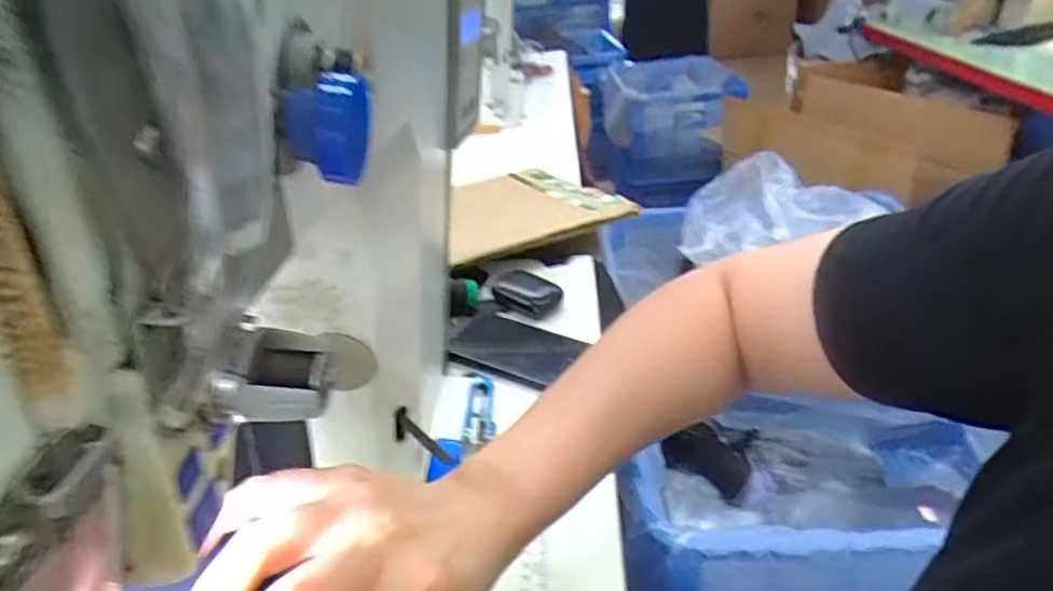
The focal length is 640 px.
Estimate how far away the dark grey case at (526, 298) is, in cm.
71.7
